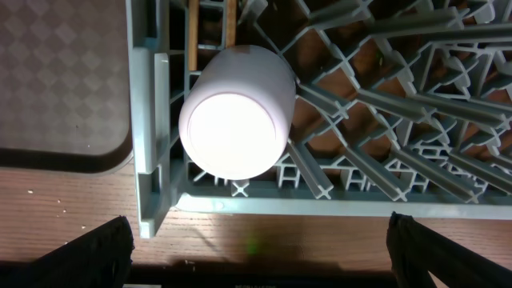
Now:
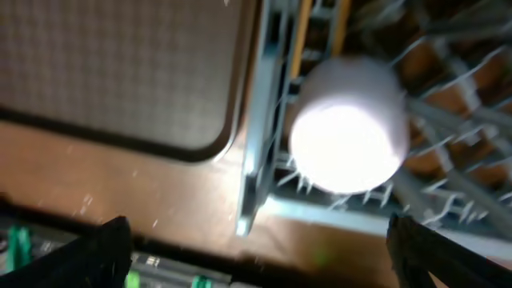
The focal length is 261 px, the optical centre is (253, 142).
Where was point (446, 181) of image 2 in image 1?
[345, 156]
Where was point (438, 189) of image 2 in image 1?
[339, 164]
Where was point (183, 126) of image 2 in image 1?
[82, 132]
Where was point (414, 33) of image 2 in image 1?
[302, 24]
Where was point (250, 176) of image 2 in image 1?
[144, 174]
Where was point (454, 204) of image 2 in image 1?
[354, 177]
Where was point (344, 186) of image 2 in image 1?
[242, 173]
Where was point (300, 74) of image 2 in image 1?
[198, 67]
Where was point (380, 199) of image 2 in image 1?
[293, 182]
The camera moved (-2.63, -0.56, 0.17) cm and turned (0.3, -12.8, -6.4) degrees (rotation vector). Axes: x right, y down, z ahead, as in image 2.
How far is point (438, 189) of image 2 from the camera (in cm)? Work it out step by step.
Match in image 1: (339, 164)
Lens distortion: small
Corrected for the turn = (339, 164) rotated by (-0.3, 12.8, 6.4) degrees = (406, 182)
Parallax in x = 406 - 438 = -32 px
Pixels from centre = 406 - 253 = 153 px
Depth = (focal length * move right - pixels from centre * move ahead) / parallax = (261 * (-2.63) - 153 * 0.17) / (-32) = (-686.43 - 26.01) / (-32) = -712.44 / (-32) = 22.3 cm
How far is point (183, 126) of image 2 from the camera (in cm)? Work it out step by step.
Match in image 1: (82, 132)
Lens distortion: small
Corrected for the turn = (82, 132) rotated by (-0.3, 12.8, 6.4) degrees = (157, 120)
Parallax in x = 157 - 183 = -26 px
Pixels from centre = 157 - 253 = -96 px
Depth = (focal length * move right - pixels from centre * move ahead) / parallax = (261 * (-2.63) - (-96) * 0.17) / (-26) = (-686.43 - (-16.32)) / (-26) = -670.11 / (-26) = 25.8 cm
